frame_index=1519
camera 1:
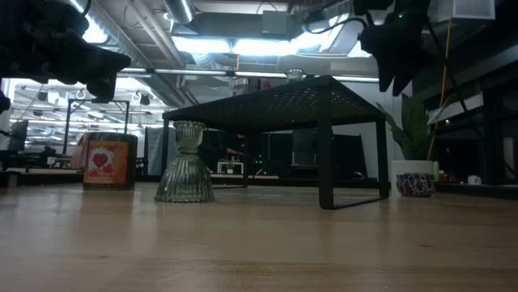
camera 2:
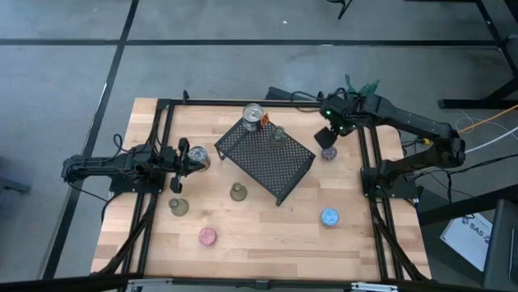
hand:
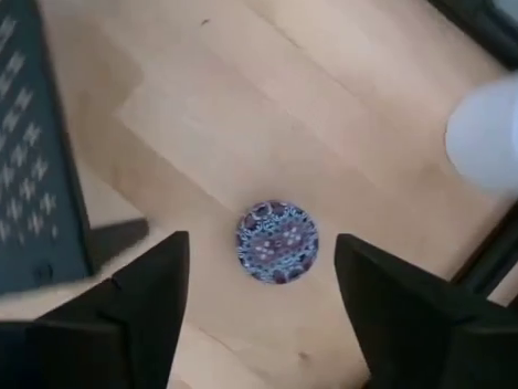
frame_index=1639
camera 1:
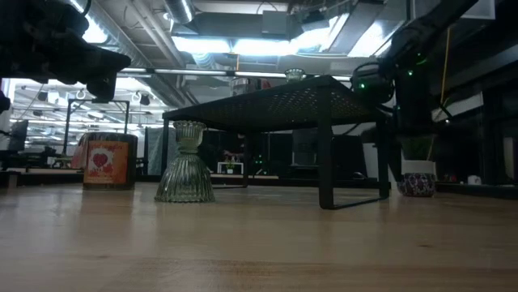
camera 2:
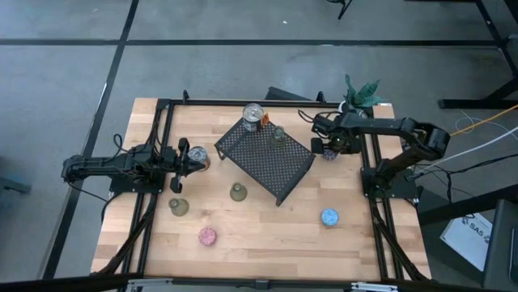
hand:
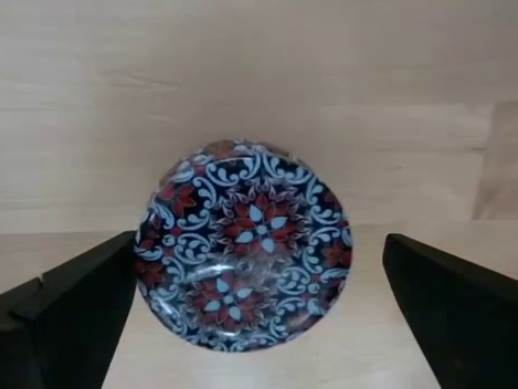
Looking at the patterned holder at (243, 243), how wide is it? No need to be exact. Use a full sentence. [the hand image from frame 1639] The real width of the patterned holder at (243, 243) is roughly 60 mm.
